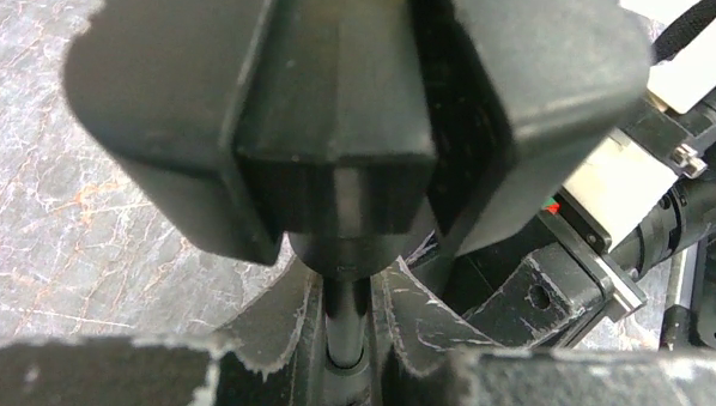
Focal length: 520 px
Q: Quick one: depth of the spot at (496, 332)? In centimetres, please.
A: 17.1 cm
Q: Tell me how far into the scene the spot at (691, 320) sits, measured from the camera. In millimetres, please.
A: 368 mm
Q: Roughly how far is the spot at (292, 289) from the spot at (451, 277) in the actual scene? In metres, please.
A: 0.120 m
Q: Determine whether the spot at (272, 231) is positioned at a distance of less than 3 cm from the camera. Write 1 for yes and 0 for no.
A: 0
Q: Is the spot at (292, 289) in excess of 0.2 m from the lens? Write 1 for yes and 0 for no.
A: 0
